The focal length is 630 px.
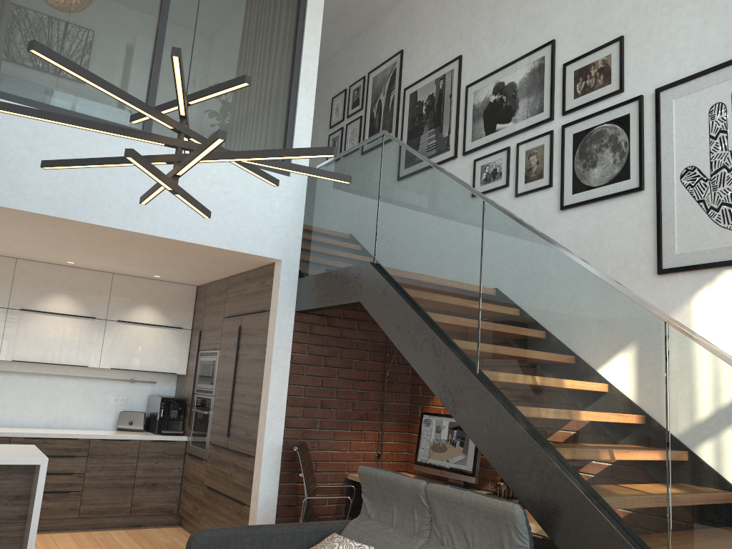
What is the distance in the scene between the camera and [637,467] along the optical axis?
246cm

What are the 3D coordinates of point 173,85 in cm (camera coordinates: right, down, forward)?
(-146, -143, 481)

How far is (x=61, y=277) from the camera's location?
20.0 feet

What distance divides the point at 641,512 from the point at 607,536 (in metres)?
0.17

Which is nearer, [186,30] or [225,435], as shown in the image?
[186,30]

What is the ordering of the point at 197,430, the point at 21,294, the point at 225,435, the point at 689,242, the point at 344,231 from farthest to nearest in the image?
the point at 197,430, the point at 21,294, the point at 225,435, the point at 344,231, the point at 689,242

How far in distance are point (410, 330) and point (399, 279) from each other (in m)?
0.40

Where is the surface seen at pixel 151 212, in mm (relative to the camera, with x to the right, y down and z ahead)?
(-1540, -445, 4559)

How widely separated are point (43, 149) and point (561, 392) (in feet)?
11.8

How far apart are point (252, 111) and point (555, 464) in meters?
3.67

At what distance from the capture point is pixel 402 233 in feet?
13.4

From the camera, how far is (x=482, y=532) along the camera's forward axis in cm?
287

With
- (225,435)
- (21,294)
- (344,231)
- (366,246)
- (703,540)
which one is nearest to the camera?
(703,540)

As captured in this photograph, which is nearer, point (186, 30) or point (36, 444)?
point (186, 30)

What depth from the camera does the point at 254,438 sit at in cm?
498

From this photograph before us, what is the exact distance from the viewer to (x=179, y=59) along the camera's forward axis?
5.55ft

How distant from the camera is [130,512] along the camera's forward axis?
5950 mm

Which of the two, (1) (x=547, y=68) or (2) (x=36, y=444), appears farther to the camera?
(2) (x=36, y=444)

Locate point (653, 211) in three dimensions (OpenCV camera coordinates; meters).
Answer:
(1.76, -0.38, 3.89)

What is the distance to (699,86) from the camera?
3.75 m

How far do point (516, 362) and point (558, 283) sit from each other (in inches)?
17.3

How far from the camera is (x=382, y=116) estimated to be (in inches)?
266

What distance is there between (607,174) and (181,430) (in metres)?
4.67
